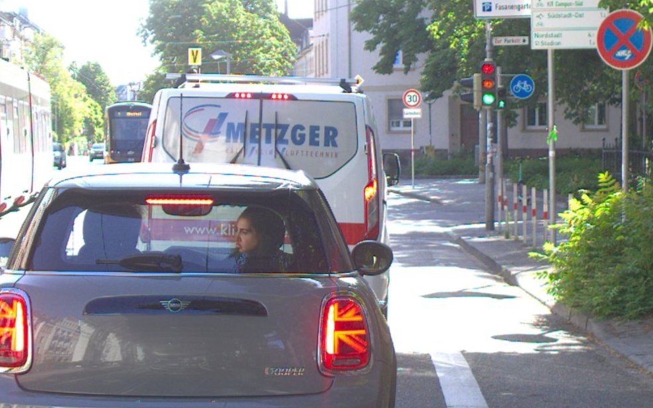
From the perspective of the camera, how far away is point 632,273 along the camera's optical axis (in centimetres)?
2043

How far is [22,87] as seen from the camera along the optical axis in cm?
4455

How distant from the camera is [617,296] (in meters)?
20.4

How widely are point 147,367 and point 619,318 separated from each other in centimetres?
1224

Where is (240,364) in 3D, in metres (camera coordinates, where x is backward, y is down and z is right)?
(-8.33, 0.59, -0.32)

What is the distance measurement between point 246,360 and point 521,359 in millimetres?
8820

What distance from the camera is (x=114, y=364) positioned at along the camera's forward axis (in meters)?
8.33

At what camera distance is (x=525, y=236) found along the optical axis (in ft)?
120

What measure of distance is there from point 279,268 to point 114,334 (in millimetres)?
672

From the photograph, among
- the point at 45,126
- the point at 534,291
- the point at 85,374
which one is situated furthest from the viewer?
the point at 45,126

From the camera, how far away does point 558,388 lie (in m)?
15.0

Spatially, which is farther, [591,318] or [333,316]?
[591,318]

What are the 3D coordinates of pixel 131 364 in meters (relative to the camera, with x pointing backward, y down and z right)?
(-8.19, 0.58, -0.71)

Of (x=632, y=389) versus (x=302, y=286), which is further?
(x=632, y=389)

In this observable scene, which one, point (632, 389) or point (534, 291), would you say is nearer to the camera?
point (632, 389)

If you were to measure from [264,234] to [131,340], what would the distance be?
3.61ft

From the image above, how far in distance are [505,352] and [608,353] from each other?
0.90 m

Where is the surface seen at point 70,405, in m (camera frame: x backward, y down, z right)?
(-8.30, 0.74, -0.94)

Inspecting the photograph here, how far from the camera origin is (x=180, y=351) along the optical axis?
8.24 m

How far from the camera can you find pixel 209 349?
8.32m

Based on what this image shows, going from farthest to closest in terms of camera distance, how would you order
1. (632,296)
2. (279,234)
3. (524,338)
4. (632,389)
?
(632,296) > (524,338) > (632,389) > (279,234)

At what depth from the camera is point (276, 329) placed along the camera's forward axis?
27.5ft

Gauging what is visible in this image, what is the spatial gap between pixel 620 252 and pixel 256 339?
42.9ft
